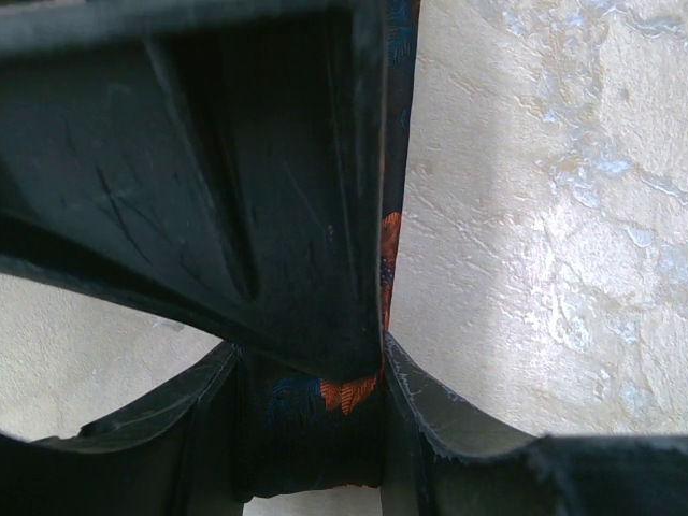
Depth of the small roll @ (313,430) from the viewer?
4.5 inches
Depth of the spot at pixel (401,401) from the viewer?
3.4 inches
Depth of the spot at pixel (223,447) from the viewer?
3.6 inches
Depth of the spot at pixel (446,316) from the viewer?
6.1 inches
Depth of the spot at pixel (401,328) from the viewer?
6.1 inches
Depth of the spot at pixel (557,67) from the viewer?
6.6 inches
